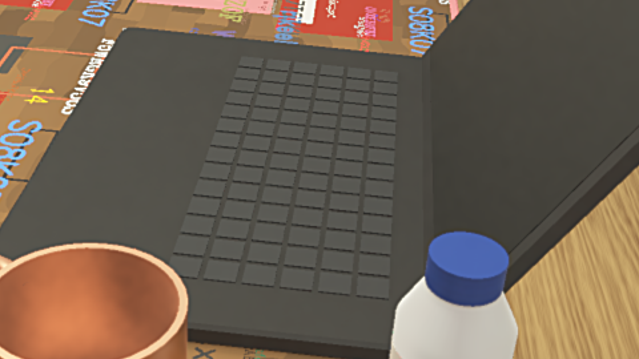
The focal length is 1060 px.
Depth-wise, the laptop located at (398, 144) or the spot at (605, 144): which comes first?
spot at (605, 144)

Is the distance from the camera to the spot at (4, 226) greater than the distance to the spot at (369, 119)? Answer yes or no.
no

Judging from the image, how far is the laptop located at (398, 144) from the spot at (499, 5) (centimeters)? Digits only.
11.5

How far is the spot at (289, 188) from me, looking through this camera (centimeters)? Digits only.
60.4

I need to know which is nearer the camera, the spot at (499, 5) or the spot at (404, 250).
spot at (404, 250)

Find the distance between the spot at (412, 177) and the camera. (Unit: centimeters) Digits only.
62.5

